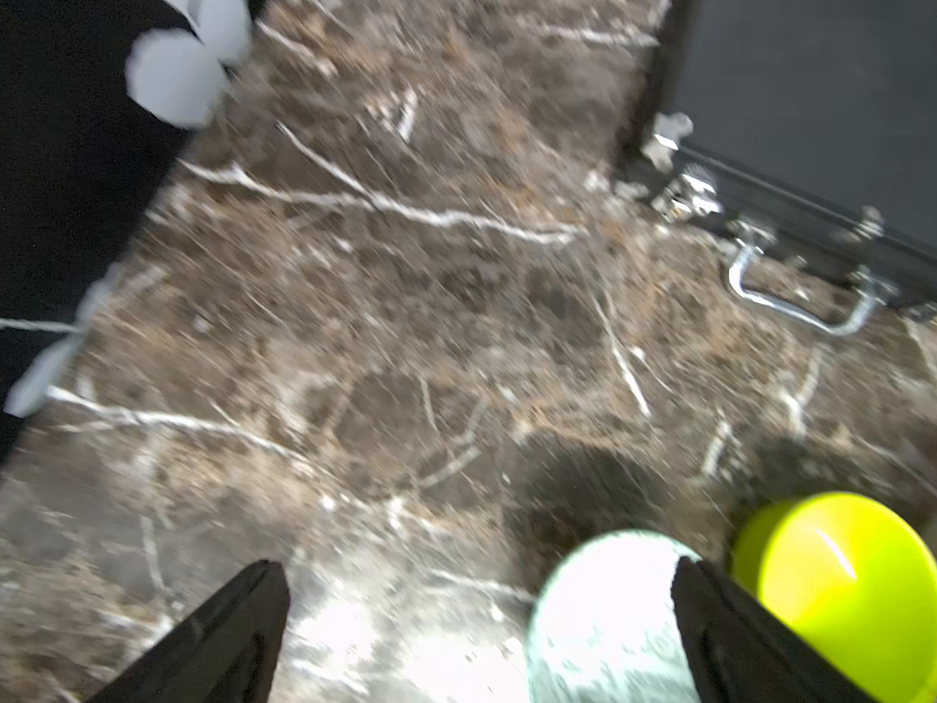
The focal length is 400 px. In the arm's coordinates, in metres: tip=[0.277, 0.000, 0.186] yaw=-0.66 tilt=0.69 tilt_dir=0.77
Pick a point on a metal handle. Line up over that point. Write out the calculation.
Metal handle: pixel (875, 289)
Spot straight below the gripper: (450, 491)
Error right in the picture ≈ 0.299 m
Error up in the picture ≈ 0.127 m
Picture right, in the arm's axes = (cos(yaw), sin(yaw)) = (cos(-0.66), sin(-0.66)) = (0.790, -0.613)
Picture up, in the arm's axes = (-sin(yaw), cos(yaw)) = (0.613, 0.790)
Move = error right × picture right + error up × picture up = 0.299 × (0.790, -0.613) + 0.127 × (0.613, 0.790) = (0.314, -0.083) m
Target = tip + move = (0.277, 0.000) + (0.314, -0.083) = (0.591, -0.083) m
Length of the move = √(0.314² + (-0.083)²) = 0.325 m
Lined up before the move (within 0.02 m)? 0.325 ≥ 0.02, so no
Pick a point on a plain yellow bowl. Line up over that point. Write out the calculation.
Plain yellow bowl: pixel (835, 564)
Spot straight below the gripper: (450, 491)
Error right in the picture ≈ 0.254 m
Error up in the picture ≈ -0.046 m
Picture right, in the arm's axes = (cos(yaw), sin(yaw)) = (cos(-0.66), sin(-0.66)) = (0.790, -0.613)
Picture up, in the arm's axes = (-sin(yaw), cos(yaw)) = (0.613, 0.790)
Move = error right × picture right + error up × picture up = 0.254 × (0.790, -0.613) + (-0.046) × (0.613, 0.790) = (0.172, -0.192) m
Target = tip + move = (0.277, 0.000) + (0.172, -0.192) = (0.449, -0.192) m
Length of the move = √(0.172² + (-0.192)²) = 0.258 m
Lined up before the move (within 0.02 m)? 0.258 ≥ 0.02, so no
